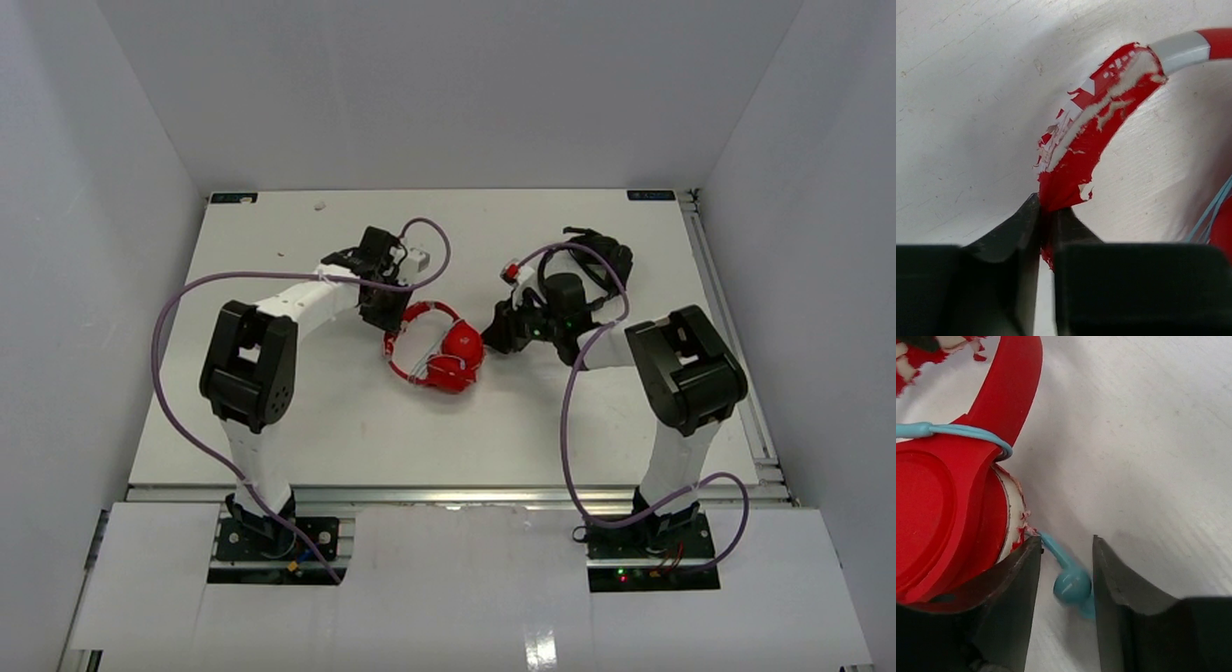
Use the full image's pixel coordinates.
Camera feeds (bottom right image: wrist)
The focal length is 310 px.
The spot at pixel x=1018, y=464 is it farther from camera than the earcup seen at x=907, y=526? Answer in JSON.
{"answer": true}
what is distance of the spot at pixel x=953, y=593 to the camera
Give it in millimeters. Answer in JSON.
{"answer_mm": 81}
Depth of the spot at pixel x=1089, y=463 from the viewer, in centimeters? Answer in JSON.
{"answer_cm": 17.9}
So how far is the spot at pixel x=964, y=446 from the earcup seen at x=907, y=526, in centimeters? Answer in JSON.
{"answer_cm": 3.9}
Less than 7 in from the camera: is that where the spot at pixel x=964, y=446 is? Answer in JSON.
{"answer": true}
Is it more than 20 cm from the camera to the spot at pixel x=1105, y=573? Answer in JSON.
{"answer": false}
